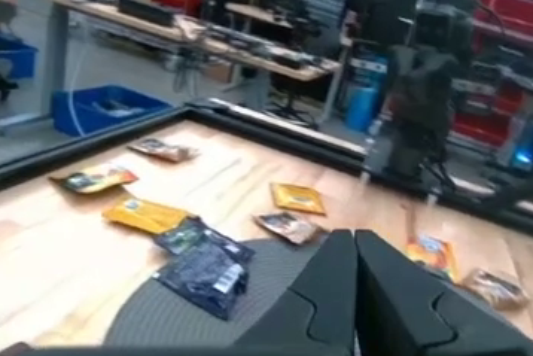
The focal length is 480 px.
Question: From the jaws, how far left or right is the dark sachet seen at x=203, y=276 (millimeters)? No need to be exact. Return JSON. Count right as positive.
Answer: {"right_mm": -97}

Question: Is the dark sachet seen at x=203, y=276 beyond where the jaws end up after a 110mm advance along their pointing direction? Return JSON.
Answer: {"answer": true}

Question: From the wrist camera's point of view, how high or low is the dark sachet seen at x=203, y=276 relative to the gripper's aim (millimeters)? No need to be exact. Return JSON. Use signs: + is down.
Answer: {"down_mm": 156}

